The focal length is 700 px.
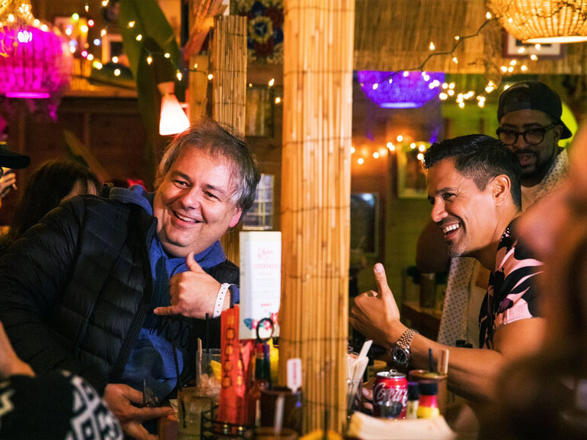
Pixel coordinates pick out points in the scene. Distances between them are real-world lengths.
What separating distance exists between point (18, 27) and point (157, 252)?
114 inches

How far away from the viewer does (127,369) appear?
2279 millimetres

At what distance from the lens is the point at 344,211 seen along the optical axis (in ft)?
4.93

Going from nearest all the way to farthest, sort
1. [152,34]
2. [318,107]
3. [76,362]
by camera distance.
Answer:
[318,107]
[76,362]
[152,34]

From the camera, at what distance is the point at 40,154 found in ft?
23.8

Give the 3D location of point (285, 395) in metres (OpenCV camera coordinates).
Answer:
(-0.02, 0.36, 1.45)

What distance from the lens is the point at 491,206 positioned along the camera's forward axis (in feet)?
8.43

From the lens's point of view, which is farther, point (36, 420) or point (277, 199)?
point (277, 199)

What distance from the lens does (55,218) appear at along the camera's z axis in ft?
7.58

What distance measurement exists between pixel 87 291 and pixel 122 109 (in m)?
5.48

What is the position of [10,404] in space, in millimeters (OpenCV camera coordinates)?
(-436, 284, 1078)

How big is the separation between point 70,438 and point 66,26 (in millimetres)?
6624

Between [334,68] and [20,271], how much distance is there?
1.27 metres

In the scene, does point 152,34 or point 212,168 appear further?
point 152,34

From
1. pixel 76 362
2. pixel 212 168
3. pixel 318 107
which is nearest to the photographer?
pixel 318 107

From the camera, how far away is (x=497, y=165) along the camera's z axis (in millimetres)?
2597

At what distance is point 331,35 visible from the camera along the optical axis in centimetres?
148

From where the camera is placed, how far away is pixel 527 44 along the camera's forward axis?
5106 mm

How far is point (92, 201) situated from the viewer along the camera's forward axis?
2.38m

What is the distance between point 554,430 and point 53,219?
1786 mm

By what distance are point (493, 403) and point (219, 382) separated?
95 centimetres

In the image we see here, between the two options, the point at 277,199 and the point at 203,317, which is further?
the point at 277,199

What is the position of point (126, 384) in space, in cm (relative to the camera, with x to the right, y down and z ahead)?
(-53, 53, 224)
